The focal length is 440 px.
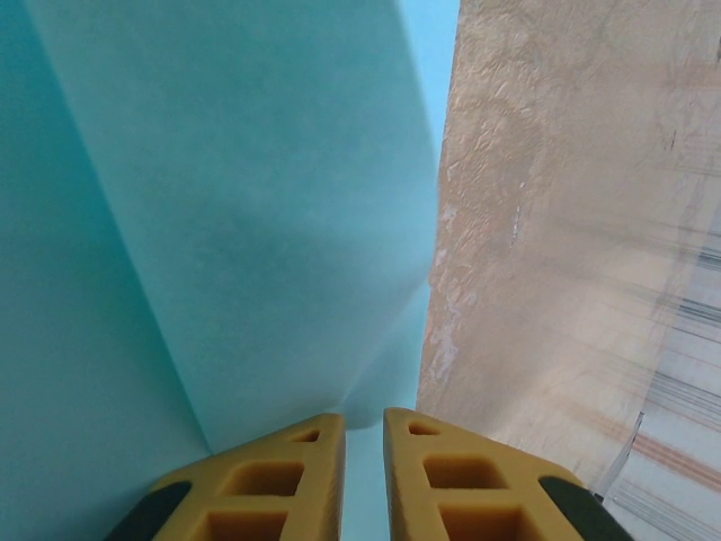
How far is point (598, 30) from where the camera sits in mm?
129

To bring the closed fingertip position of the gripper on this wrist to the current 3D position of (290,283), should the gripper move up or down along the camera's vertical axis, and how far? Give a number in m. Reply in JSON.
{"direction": "up", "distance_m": 0.032}

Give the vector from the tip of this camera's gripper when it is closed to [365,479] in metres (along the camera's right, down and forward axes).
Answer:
(0.002, 0.017, 0.011)

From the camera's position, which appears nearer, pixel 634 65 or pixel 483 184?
pixel 483 184

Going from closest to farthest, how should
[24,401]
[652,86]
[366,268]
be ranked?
[24,401], [366,268], [652,86]

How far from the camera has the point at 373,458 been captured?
10.5 centimetres

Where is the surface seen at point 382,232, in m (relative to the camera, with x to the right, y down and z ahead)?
(0.005, -0.007, 0.086)

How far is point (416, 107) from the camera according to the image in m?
0.08

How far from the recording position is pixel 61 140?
0.04 metres

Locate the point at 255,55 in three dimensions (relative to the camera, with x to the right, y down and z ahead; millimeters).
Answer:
(-13, -27, 56)

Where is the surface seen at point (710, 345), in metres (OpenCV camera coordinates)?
(0.478, 0.105, 0.585)

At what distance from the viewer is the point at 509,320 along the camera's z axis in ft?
0.49

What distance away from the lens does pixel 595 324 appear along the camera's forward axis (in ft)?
0.80

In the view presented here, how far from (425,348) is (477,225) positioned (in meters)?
0.03

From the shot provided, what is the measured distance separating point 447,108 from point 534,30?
1.47 inches

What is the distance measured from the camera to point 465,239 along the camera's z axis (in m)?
0.11

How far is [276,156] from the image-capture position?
63 millimetres

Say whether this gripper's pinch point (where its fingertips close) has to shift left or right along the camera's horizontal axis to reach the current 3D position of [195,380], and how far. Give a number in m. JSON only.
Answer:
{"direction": "left", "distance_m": 0.024}

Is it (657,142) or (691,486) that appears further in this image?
(691,486)

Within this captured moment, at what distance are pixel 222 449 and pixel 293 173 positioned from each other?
0.153ft

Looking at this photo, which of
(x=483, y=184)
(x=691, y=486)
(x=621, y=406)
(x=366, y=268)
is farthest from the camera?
(x=691, y=486)

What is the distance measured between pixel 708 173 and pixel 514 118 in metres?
0.38

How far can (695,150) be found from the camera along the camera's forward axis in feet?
0.99

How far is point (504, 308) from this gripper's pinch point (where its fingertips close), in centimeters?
7.0

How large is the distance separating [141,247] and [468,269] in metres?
0.08

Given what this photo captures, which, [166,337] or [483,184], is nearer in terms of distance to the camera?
[166,337]
